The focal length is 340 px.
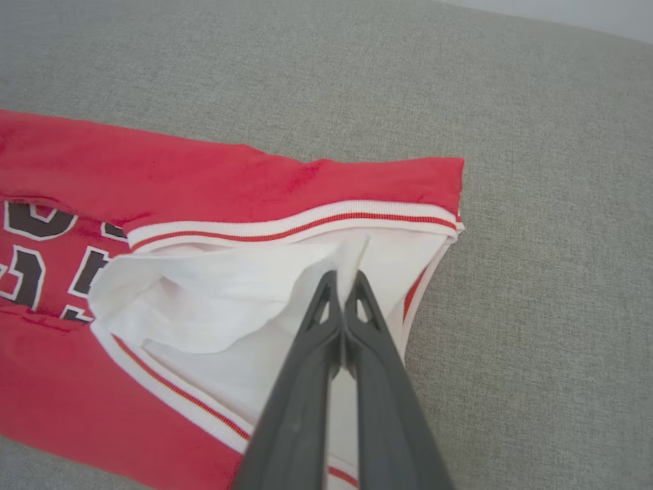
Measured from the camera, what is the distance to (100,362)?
16.4 cm

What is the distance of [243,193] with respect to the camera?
7.61 inches

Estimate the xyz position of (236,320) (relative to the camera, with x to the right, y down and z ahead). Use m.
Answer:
(-0.041, 0.035, 0.156)

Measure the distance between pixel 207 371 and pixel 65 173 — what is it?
5.90 inches

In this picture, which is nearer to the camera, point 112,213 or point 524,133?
point 112,213

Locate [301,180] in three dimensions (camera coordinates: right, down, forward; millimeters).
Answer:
(-14, -37, 196)

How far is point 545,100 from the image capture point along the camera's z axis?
231 mm

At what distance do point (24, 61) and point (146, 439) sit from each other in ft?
0.977

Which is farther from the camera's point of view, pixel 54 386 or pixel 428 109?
pixel 428 109

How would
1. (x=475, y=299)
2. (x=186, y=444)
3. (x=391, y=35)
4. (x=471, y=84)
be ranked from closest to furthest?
(x=186, y=444) < (x=475, y=299) < (x=471, y=84) < (x=391, y=35)

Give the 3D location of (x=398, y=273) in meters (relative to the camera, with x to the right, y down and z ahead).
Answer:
(0.035, 0.013, 0.155)

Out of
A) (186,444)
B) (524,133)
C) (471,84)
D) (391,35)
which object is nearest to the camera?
(186,444)

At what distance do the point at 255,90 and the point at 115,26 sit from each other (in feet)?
0.477

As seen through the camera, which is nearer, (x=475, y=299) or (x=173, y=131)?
(x=475, y=299)

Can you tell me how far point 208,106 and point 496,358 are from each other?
0.235 meters

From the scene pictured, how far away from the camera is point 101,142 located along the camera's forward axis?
215 mm

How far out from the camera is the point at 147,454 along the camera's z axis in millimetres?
149

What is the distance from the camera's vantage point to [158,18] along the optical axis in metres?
0.289

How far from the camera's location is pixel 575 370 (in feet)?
0.502

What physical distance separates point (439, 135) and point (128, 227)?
7.59 inches

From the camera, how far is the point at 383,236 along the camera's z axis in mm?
165

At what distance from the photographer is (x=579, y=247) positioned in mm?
180

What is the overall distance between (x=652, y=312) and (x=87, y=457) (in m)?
0.298
